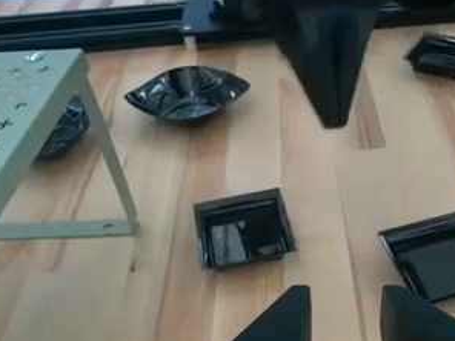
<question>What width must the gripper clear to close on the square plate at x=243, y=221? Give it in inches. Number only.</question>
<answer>2.5</answer>
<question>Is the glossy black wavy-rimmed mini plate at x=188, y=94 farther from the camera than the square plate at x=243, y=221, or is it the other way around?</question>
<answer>glossy black wavy-rimmed mini plate</answer>
